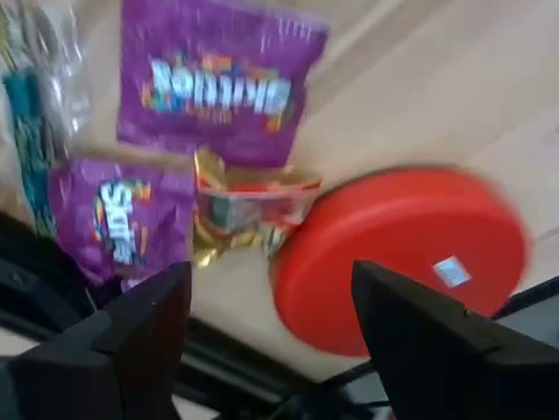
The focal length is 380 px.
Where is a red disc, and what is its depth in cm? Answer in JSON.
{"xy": [397, 257], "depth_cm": 19.5}
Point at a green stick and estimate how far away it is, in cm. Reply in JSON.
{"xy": [25, 117], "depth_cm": 16.2}
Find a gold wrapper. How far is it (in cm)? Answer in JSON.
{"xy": [246, 210], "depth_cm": 17.7}
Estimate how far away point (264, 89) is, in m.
0.158
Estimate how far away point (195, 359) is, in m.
0.276
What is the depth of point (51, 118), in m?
0.166
